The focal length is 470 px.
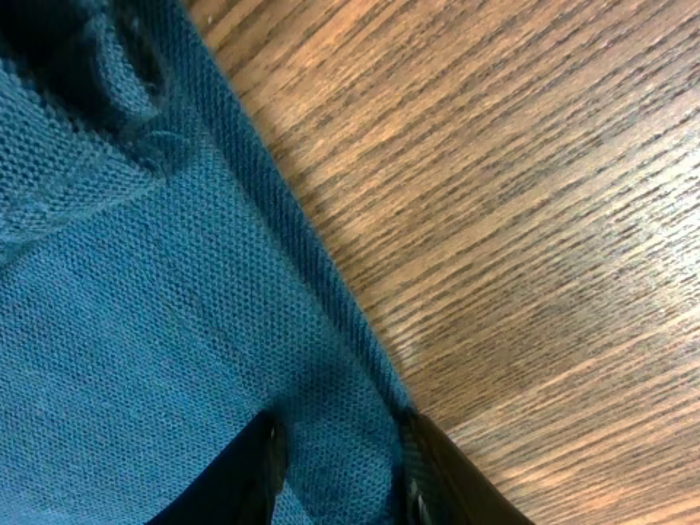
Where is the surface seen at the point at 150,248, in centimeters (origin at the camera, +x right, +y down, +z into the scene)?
(-3.6, -0.3, 8.6)

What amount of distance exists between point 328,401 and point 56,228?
6.0 cm

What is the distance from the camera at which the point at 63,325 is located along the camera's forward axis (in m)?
0.094

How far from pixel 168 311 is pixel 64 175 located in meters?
0.030

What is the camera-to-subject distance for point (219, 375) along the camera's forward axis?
0.094 m

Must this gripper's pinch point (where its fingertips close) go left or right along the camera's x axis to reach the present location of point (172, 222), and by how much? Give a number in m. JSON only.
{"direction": "left", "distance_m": 0.030}

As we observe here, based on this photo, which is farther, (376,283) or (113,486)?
(113,486)

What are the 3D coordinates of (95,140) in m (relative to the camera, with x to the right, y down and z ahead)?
(-0.040, -0.019, 0.074)

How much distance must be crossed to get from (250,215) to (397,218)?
0.084ft

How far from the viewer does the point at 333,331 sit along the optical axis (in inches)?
3.48

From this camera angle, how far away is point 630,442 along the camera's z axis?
94mm

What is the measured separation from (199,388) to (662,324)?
0.089 m

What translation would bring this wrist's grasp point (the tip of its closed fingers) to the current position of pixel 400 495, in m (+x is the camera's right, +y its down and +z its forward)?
(0.012, 0.013, 0.001)

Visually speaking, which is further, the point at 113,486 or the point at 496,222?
the point at 113,486

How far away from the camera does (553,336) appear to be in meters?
0.087

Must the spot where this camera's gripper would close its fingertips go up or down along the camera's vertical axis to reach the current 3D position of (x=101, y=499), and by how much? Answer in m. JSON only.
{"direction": "down", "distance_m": 0.021}

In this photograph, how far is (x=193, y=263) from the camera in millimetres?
86

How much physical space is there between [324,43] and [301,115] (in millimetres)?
12

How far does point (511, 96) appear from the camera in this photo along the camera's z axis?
0.074 metres

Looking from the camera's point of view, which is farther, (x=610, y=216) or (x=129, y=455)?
(x=129, y=455)

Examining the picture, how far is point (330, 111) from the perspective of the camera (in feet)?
0.250

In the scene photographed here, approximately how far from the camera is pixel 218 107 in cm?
7.6

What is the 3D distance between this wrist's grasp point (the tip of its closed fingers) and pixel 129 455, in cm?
4.9

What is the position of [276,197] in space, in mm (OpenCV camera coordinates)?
(-13, -11, 81)
